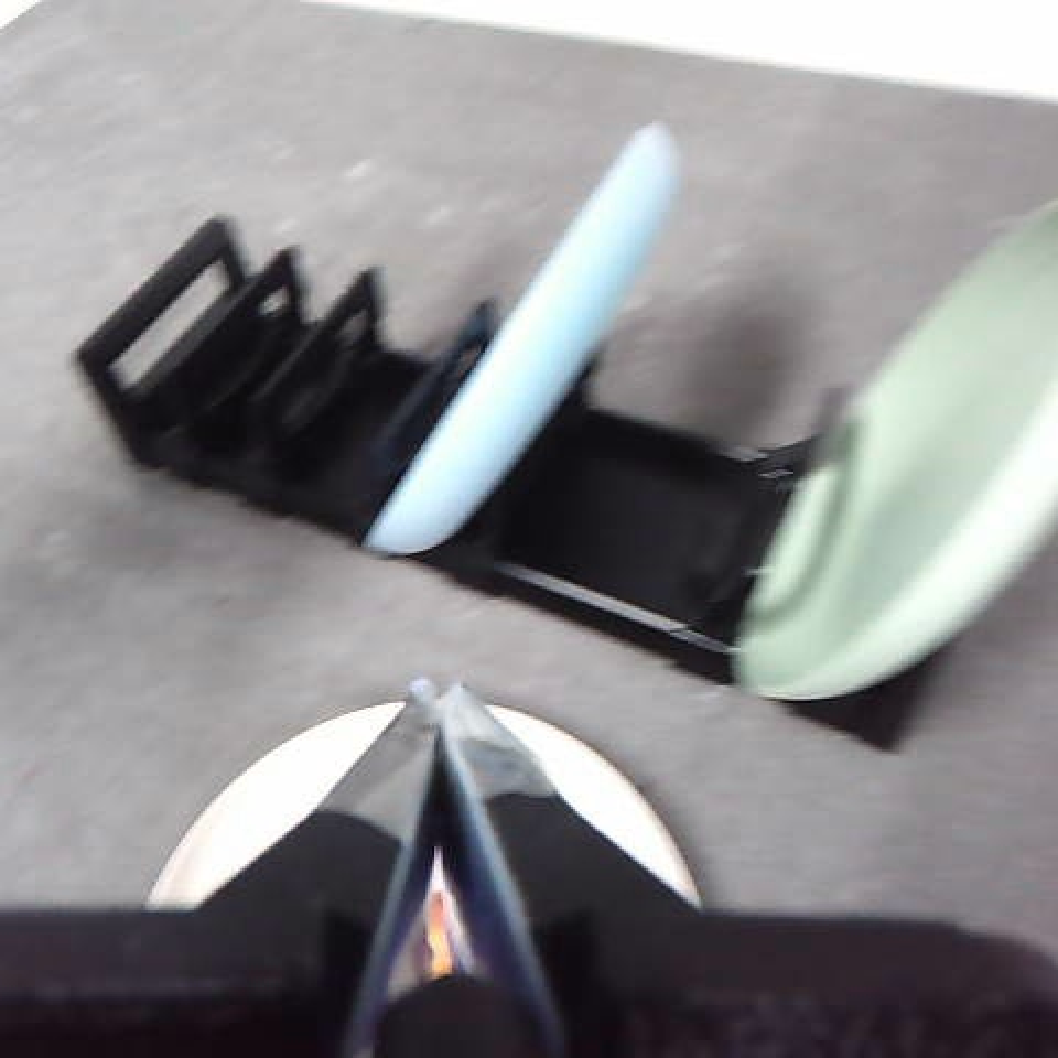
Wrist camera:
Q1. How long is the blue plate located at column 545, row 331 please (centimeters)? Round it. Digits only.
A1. 18

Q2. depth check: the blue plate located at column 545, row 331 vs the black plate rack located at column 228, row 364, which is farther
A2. black plate rack

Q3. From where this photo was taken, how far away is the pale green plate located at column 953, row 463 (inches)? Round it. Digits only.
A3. 14

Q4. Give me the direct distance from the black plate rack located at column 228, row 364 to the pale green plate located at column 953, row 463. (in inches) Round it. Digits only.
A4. 13

